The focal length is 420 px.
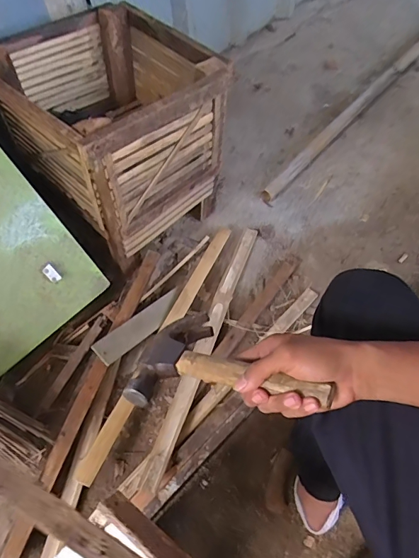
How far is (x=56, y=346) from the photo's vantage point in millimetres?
940

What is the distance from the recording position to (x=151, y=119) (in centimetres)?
74.8

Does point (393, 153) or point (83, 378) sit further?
point (393, 153)

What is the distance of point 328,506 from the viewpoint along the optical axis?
65.5 centimetres

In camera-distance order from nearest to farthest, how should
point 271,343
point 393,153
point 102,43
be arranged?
point 271,343 < point 102,43 < point 393,153

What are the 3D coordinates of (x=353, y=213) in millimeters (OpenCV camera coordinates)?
(401, -176, 1161)

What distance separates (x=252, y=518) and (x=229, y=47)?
4.394 feet

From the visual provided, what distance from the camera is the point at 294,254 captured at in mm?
1069

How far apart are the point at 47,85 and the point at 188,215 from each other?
40.4 cm

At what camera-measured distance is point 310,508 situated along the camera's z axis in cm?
66.5

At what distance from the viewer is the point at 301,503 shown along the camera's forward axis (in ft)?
2.199

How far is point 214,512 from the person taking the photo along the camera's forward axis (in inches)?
29.27

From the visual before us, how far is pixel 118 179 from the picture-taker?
0.819 meters

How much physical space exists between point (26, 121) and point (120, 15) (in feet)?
1.029

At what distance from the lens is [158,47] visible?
926 millimetres

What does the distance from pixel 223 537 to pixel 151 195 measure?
67.7 cm

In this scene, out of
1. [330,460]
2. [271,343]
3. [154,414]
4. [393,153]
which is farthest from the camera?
[393,153]

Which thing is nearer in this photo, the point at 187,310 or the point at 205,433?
the point at 205,433

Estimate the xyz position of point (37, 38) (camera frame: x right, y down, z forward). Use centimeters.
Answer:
(-33.5, -46.8, 91.4)

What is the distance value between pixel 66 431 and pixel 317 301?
612 millimetres

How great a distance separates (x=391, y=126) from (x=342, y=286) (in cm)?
103.0

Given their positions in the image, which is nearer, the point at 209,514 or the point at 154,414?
the point at 209,514

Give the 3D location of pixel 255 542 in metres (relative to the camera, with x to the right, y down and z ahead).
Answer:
(0.083, 0.485, 0.717)
